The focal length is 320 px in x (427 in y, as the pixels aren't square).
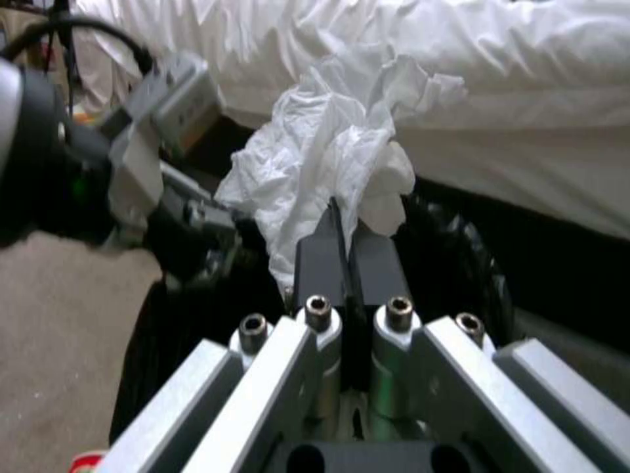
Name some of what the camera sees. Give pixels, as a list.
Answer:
- crumpled white tissue (329, 138)

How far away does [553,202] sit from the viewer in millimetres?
456

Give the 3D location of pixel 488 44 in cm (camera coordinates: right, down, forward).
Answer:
(23.1, -19.4, 42.4)

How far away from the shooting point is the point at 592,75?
37.5 centimetres

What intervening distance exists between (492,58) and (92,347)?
0.732 m

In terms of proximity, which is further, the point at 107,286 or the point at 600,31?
the point at 107,286

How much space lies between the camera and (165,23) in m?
0.695

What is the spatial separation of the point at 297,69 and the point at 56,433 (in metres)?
0.561

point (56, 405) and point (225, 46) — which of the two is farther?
point (225, 46)

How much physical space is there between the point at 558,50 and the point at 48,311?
89.4cm

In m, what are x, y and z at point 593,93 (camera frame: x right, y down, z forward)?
(0.335, -0.130, 0.381)

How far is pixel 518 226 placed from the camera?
500mm

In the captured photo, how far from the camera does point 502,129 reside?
43.5 centimetres

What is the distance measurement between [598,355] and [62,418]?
78.9cm

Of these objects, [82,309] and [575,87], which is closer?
[575,87]

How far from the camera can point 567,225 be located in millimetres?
468

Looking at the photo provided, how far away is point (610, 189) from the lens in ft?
1.346

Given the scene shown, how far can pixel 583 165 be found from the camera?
0.413 m
